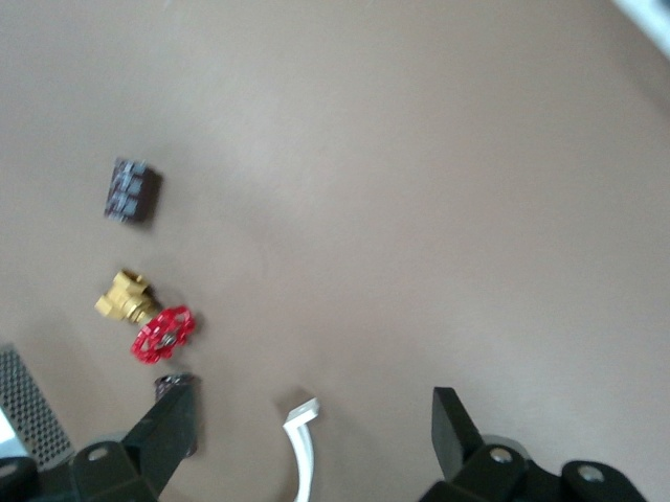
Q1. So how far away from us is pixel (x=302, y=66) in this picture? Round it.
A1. Approximately 33 cm.

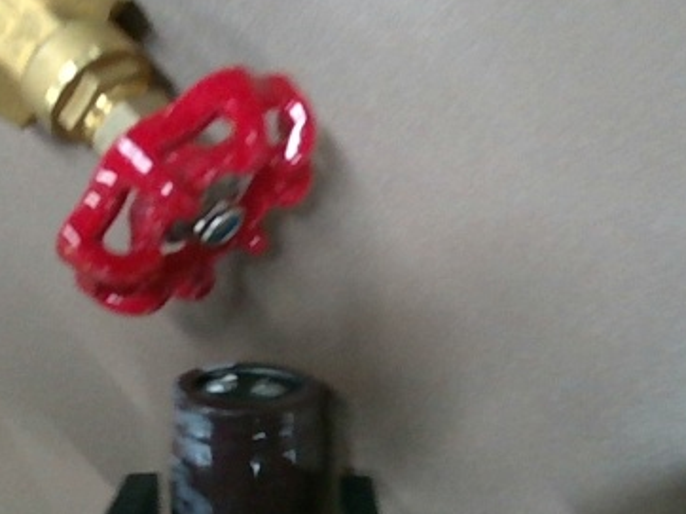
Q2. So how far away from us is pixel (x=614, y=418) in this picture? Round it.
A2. Approximately 15 cm.

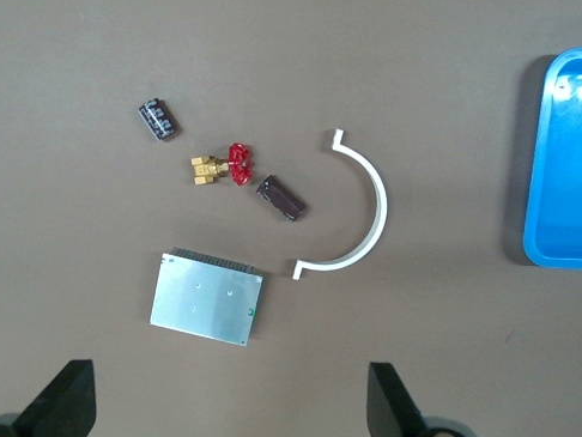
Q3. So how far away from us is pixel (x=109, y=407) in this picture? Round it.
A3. Approximately 66 cm.

